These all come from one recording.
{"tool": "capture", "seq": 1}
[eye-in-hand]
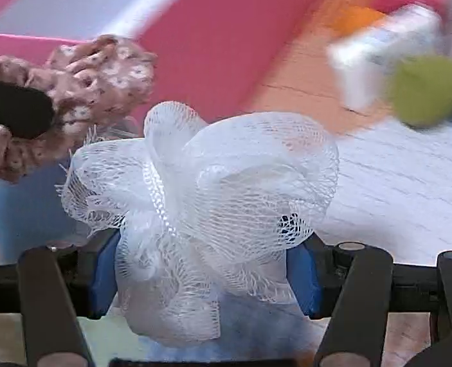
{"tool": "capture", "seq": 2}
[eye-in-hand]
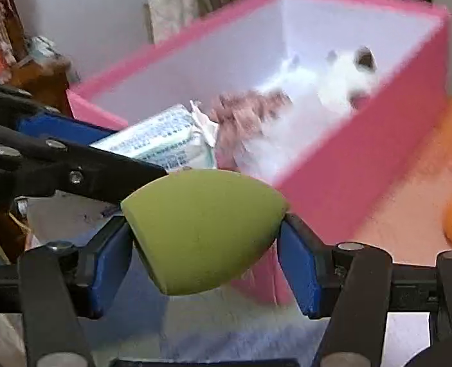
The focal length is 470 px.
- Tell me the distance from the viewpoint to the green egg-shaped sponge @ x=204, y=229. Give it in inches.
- 5.2 inches
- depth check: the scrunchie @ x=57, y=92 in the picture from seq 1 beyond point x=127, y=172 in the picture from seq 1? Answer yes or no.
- Yes
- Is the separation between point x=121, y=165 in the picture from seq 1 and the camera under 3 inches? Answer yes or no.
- No
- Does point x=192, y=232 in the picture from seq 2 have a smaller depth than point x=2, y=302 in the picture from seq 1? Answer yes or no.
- No
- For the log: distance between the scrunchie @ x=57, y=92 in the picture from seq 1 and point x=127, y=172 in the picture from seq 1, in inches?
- 2.7 inches
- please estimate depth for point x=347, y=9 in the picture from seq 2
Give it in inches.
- 17.8 inches
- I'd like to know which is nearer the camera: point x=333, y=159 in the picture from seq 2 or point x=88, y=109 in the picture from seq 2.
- Point x=333, y=159 in the picture from seq 2
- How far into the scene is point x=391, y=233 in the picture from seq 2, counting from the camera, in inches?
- 13.4 inches
